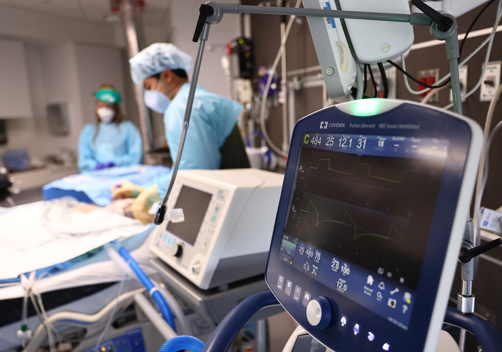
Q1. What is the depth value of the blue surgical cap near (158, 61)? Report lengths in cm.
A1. 195

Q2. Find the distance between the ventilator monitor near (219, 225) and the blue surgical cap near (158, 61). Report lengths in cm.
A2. 120

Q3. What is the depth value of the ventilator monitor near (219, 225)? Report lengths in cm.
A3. 102

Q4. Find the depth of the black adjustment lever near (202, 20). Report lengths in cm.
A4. 74

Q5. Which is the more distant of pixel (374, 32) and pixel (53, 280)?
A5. pixel (53, 280)

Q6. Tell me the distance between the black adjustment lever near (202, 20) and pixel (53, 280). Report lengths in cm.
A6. 96

